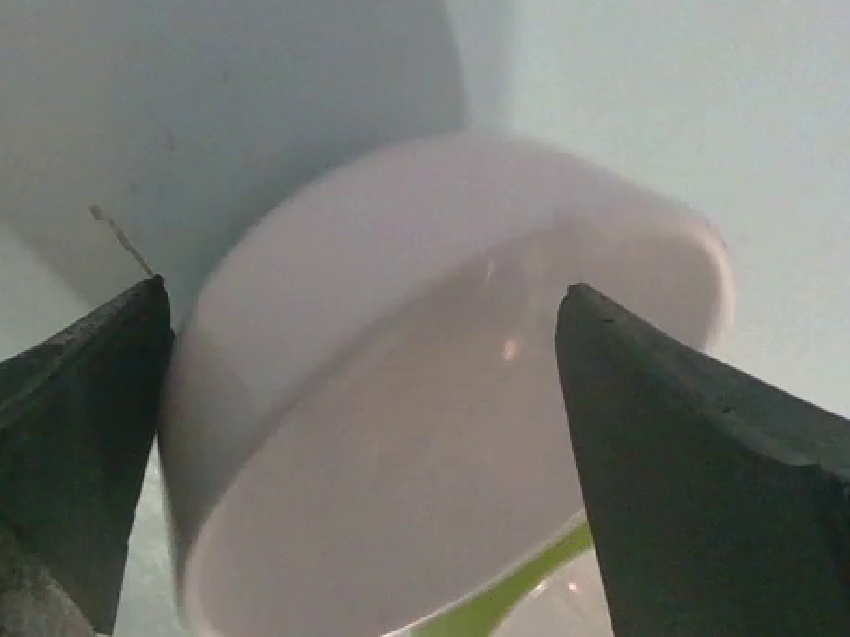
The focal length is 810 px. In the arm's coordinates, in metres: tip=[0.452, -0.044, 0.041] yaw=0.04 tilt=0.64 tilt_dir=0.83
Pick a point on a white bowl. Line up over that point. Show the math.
White bowl: pixel (450, 401)
Spot straight below the gripper: (299, 238)
Gap right in the image: about 0.022 m
Gap up in the image: about -0.033 m
Image right, in the arm's axes = (cos(yaw), sin(yaw)) = (cos(0.04), sin(0.04)) = (0.999, 0.040)
Image up, in the arm's axes = (-sin(yaw), cos(yaw)) = (-0.040, 0.999)
Move = gap right * image right + gap up * image up = 0.022 * (0.999, 0.040) + (-0.033) * (-0.040, 0.999) = (0.023, -0.032) m
Target = tip + move = (0.452, -0.044) + (0.023, -0.032) = (0.475, -0.076) m
Distance to move = sqrt(0.023^2 + (-0.032)^2) = 0.039 m
Lined up before the move (within 0.02 m)? 0.039 >= 0.02, so no
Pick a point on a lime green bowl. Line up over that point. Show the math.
Lime green bowl: pixel (498, 613)
Spot straight below the gripper: (299, 238)
Gap right in the image: about 0.036 m
Gap up in the image: about -0.102 m
Image right, in the arm's axes = (cos(yaw), sin(yaw)) = (cos(0.04), sin(0.04)) = (0.999, 0.040)
Image up, in the arm's axes = (-sin(yaw), cos(yaw)) = (-0.040, 0.999)
Move = gap right * image right + gap up * image up = 0.036 * (0.999, 0.040) + (-0.102) * (-0.040, 0.999) = (0.040, -0.100) m
Target = tip + move = (0.452, -0.044) + (0.040, -0.100) = (0.492, -0.144) m
Distance to move = sqrt(0.040^2 + (-0.100)^2) = 0.108 m
Lined up before the move (within 0.02 m)? 0.108 >= 0.02, so no
